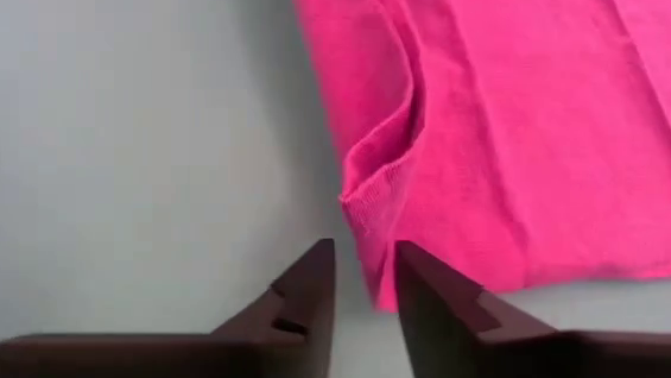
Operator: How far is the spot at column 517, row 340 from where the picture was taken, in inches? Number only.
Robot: 2.1
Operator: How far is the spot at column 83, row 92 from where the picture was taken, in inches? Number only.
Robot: 5.7
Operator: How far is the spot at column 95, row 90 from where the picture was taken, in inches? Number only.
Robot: 5.8
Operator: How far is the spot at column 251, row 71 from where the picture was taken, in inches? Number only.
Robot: 6.5
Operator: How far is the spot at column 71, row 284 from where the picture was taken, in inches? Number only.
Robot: 5.0
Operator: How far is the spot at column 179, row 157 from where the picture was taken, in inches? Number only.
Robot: 5.8
